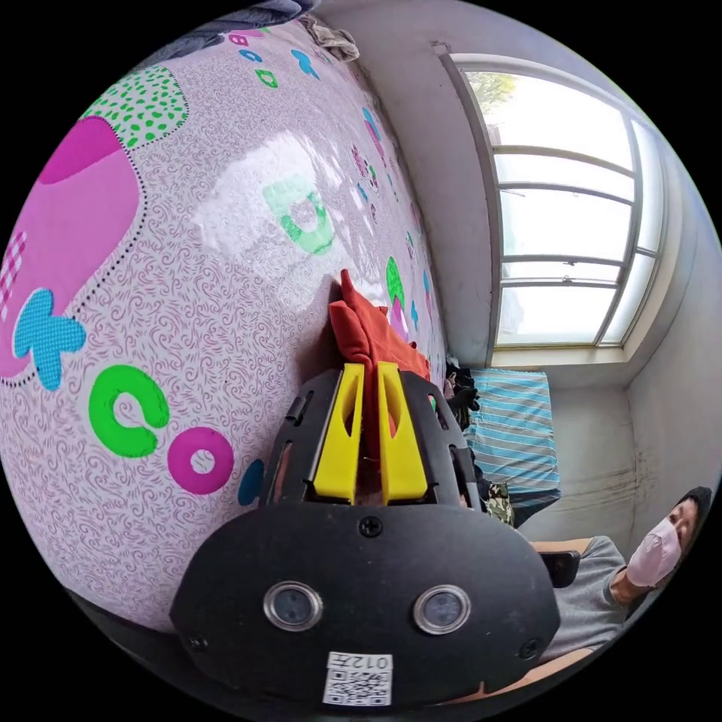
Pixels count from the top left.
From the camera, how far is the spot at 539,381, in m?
The spot at 539,381 sits 1.62 metres from the camera.
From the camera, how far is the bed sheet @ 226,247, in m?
The bed sheet @ 226,247 sits 0.10 metres from the camera.
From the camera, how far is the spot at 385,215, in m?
The spot at 385,215 sits 0.41 metres from the camera.
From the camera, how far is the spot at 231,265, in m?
The spot at 231,265 sits 0.11 metres from the camera.
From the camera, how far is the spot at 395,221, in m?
The spot at 395,221 sits 0.50 metres from the camera.
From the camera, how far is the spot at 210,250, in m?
The spot at 210,250 sits 0.09 metres from the camera.
